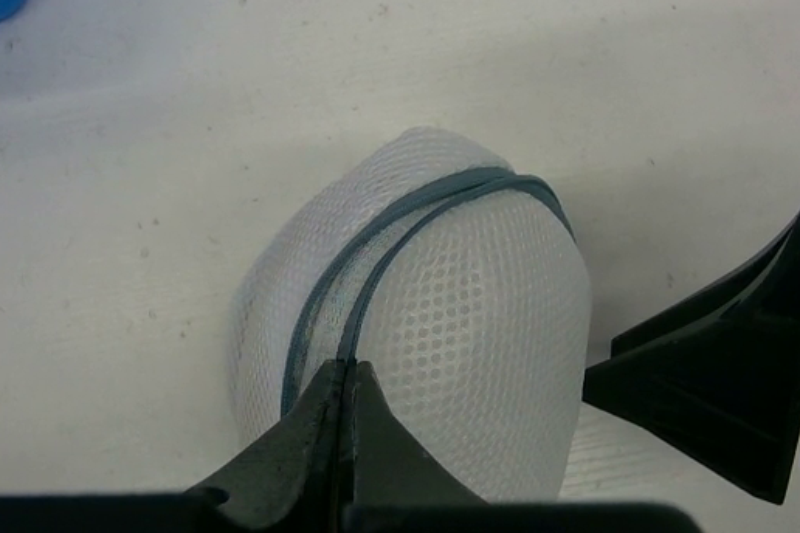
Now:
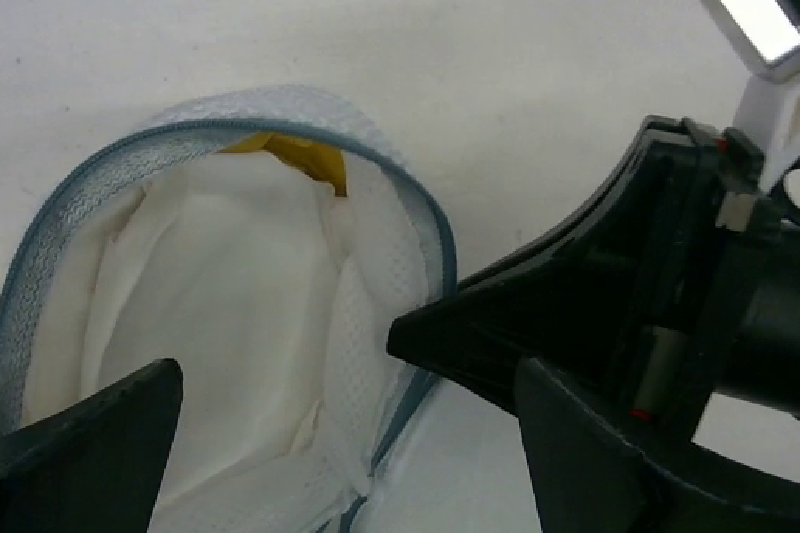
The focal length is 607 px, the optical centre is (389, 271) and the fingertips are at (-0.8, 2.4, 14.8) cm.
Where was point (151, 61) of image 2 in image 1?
[318, 122]
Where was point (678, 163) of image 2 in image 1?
out of view
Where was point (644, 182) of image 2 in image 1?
[796, 250]
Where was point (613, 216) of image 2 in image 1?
[771, 280]
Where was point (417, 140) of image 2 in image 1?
[569, 183]
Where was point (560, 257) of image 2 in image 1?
[727, 319]
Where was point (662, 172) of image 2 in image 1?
out of view
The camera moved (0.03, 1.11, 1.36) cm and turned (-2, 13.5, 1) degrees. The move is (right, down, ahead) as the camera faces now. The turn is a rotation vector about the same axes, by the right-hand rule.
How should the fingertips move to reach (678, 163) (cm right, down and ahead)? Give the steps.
In image 1: out of view, so can't triangulate
Estimated depth ≈ 15.1 cm
Right of the camera = (x − centre x) × depth / focal length = (678 − 389) × 15.1 / 607 = 7.2 cm
Down from the camera = (y − centre y) × depth / focal length = (163 − 271) × 15.1 / 607 = -2.7 cm
From the fingertips = (right, down, depth) − fingertips = (7.2, -2.7, 15.1) − (-0.8, 2.4, 14.8) = (8.0, -5.1, 0.3) cm
Between the fingers? no
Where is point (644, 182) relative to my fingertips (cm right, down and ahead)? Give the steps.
In image 1: (796, 250)
Lens distortion: small
With the camera's turn undone = (796, 250) rotated by (2, -13.5, -1) degrees = (614, 227)
Parallax in y = 227 − 182 = 45 px
Pixels from centre = 227 − 271 = -44 px
Depth = (focal length × move down − pixels from centre × move ahead) / parallax = (607 × 1.11 − (-44) × 1.36) / 45 = (673.77 − (-59.84)) / 45 = 733.61 / 45 = 16.3 cm
Right of the camera = (x − centre x) × depth / focal length = (644 − 389) × 16.3 / 607 = 6.8 cm
Down from the camera = (y − centre y) × depth / focal length = (182 − 271) × 16.3 / 607 = -2.4 cm
From the fingertips = (right, down, depth) − fingertips = (6.8, -2.4, 16.3) − (-0.8, 2.4, 14.8) = (7.6, -4.8, 1.5) cm
Between the fingers? no
